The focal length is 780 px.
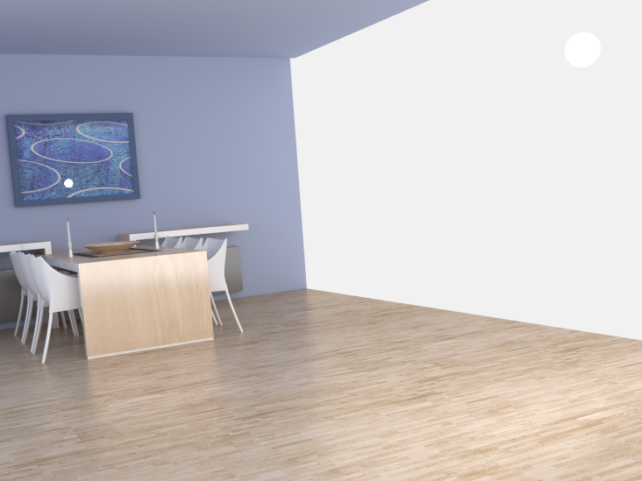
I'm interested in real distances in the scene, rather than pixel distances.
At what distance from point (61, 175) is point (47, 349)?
8.57ft

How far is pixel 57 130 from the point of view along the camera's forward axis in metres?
7.78

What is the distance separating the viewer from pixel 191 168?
853 cm

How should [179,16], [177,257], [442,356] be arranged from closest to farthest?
[442,356] < [177,257] < [179,16]

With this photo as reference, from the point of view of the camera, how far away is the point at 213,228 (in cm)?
817

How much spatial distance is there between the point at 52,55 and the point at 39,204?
151 cm

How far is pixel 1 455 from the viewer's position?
3.54 m

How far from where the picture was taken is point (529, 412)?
367cm

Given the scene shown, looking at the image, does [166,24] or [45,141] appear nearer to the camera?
[166,24]

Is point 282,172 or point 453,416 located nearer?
point 453,416

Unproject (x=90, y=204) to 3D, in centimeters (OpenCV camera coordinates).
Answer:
(-239, -37, 801)

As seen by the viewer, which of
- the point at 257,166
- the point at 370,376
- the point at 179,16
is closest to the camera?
the point at 370,376

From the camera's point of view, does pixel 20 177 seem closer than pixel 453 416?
No

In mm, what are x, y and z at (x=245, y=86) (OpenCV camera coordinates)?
(-858, -1741, 8812)

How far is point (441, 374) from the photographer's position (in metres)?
4.52

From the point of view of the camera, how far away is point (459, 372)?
454 cm

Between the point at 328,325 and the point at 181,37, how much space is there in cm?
317

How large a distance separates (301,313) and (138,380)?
8.51 feet

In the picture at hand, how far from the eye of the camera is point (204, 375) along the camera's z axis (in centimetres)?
492

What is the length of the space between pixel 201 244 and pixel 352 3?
247cm

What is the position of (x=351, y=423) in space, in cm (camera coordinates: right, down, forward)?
(14, 87, 367)

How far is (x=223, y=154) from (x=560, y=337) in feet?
15.2

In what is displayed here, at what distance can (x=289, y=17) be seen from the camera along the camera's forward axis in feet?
23.1
